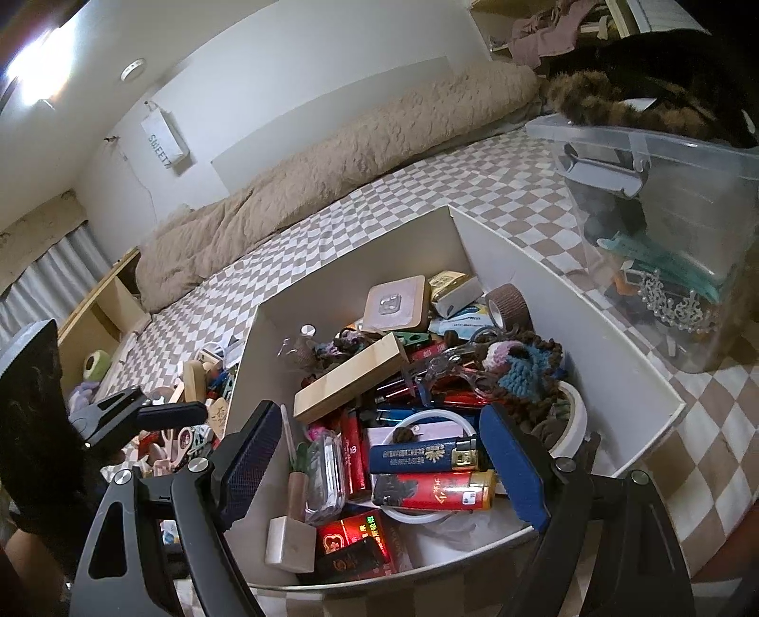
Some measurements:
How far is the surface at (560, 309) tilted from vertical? 1°.
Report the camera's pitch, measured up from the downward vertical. 54°.
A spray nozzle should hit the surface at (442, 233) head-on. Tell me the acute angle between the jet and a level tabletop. 9°.
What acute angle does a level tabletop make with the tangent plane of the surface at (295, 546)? 76°.
